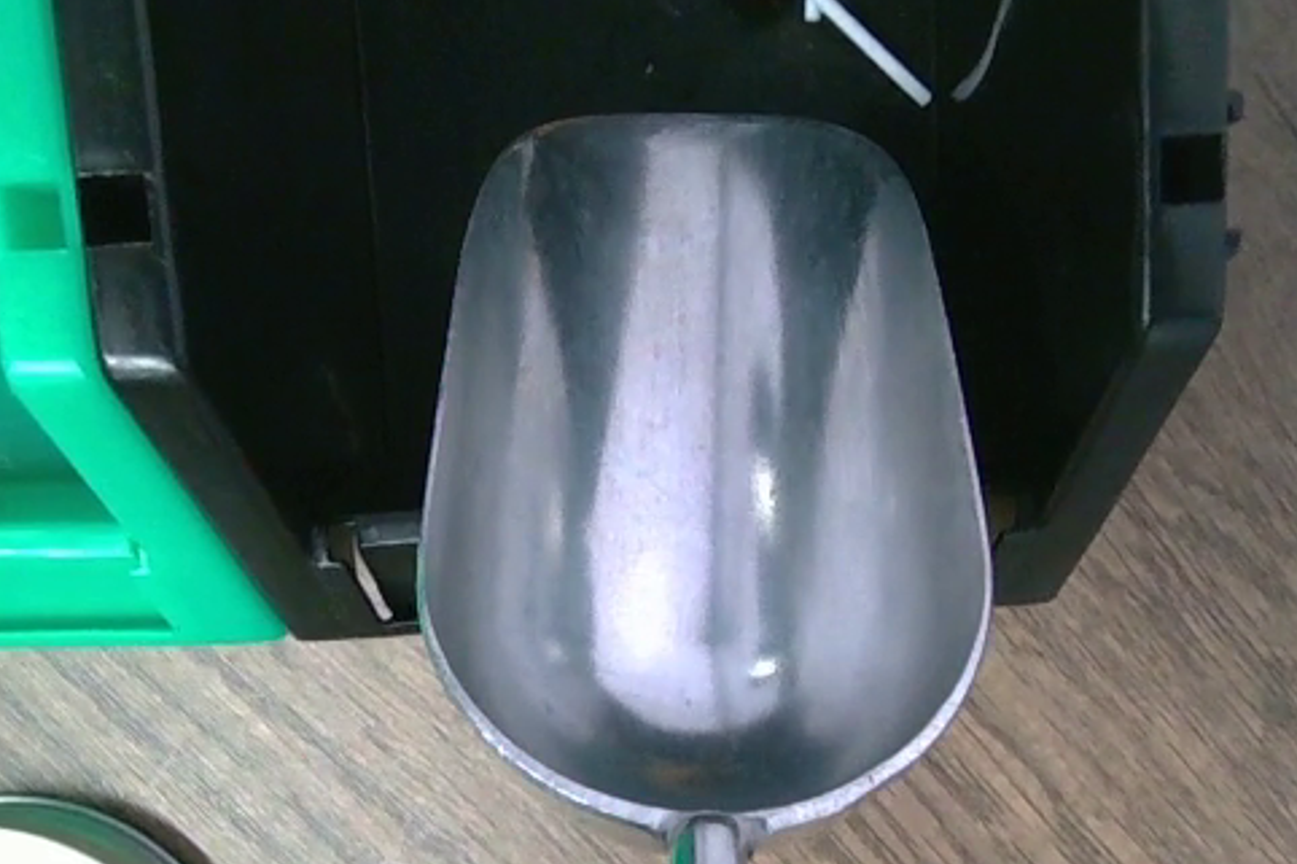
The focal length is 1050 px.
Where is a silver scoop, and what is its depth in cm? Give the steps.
Pixel: (709, 577)
Endpoints: (439, 668), (975, 668)
Size in the image = 975 - 439 = 536 px
Actual size ≈ 5.5 cm
Distance = focal length * actual size / size in the image = 1050 * 5.5 / 536 = 10.8 cm
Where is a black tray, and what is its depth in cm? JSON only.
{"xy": [297, 103], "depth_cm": 14.7}
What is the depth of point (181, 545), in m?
0.136
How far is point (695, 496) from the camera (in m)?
0.119
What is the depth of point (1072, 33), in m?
0.128
